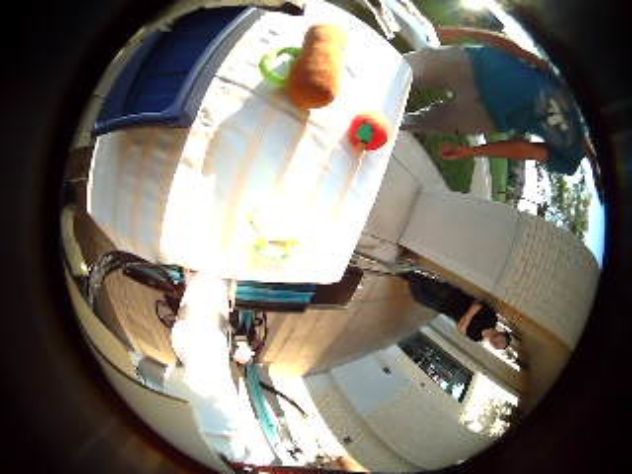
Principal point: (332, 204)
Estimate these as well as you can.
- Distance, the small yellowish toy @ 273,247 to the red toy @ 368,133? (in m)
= 0.244
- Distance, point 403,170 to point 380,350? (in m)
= 4.385
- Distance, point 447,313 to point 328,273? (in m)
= 1.748
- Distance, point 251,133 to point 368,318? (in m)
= 2.568
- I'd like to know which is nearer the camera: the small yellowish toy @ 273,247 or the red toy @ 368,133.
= small yellowish toy
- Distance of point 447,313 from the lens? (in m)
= 1.145
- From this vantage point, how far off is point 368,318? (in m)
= 1.993
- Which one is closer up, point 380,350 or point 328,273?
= point 328,273
